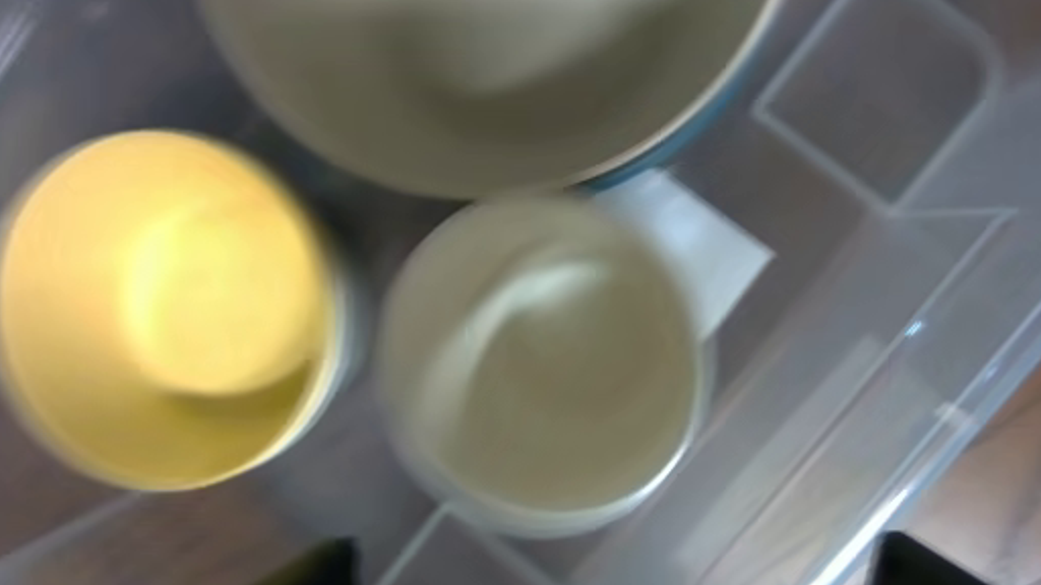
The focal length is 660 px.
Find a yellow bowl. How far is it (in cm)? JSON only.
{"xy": [159, 317], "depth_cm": 26.1}
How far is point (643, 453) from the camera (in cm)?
15.6
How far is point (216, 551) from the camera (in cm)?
29.9
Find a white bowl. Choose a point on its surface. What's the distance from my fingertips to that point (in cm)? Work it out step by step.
Where the fingertips would meet: pixel (593, 569), depth ≈ 9.5 cm
White bowl: pixel (480, 82), depth ≈ 24.8 cm
Forward = object depth - fingertip depth = 24.8 - 9.5 = 15.3 cm
Right of the fingertips ≈ -4.4 cm
Down from the fingertips ≈ -13.0 cm
Total distance = √(forward² + right² + down²) = √(15.3² + (-4.4)² + (-13.0)²) = 20.6 cm
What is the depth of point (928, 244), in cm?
26.4
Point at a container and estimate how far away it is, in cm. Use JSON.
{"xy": [968, 135], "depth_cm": 26.1}
